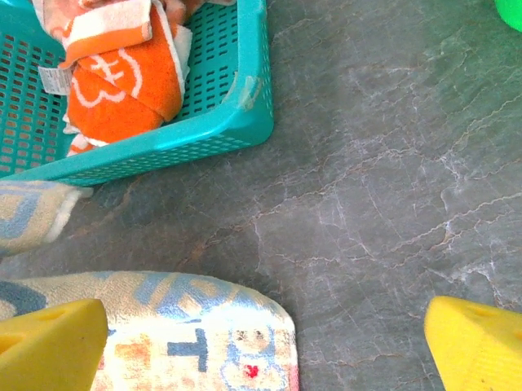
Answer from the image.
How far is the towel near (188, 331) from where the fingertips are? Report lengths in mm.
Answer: Looks like 201 millimetres.
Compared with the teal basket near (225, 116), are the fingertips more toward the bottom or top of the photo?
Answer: The fingertips are closer to the bottom edge than the teal basket near (225, 116).
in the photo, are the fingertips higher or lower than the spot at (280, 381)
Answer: In the photo, the fingertips appear higher than the spot at (280, 381).
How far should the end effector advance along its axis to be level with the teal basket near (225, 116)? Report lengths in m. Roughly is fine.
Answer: About 0.10 metres along the axis.
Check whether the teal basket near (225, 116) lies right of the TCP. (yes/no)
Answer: no
